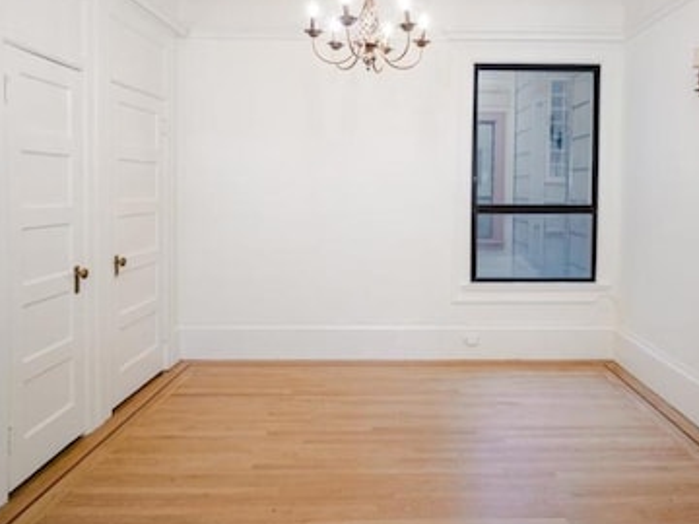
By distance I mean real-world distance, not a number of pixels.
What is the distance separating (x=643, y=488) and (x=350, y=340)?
7.49ft

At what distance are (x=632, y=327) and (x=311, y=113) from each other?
2952 mm

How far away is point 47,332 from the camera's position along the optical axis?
8.84 feet

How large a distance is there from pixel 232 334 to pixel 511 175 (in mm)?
2587

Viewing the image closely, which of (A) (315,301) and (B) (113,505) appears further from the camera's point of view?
(A) (315,301)

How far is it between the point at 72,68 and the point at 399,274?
8.33 feet

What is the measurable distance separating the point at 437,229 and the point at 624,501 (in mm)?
2231

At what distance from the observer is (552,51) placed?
12.2ft

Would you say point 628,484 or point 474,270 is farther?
point 474,270

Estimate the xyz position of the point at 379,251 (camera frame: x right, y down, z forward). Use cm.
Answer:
(26, -10, 406)

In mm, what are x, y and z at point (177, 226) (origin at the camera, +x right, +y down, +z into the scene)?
(-1307, -307, 4118)

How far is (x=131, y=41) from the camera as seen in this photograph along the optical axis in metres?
3.27

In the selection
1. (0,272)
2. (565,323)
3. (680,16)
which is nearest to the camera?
(0,272)

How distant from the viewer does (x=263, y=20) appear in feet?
12.6

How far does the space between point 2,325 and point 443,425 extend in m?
2.23

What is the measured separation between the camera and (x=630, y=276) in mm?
3716

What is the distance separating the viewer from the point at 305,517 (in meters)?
2.31

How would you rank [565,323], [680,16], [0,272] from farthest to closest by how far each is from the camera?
[565,323], [680,16], [0,272]

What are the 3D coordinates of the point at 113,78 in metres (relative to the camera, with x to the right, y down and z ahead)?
(-1.39, -1.11, 3.10)

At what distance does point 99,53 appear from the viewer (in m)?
2.92

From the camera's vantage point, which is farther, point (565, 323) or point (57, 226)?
point (565, 323)

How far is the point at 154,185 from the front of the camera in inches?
147

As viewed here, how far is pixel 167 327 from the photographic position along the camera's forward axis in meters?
4.04
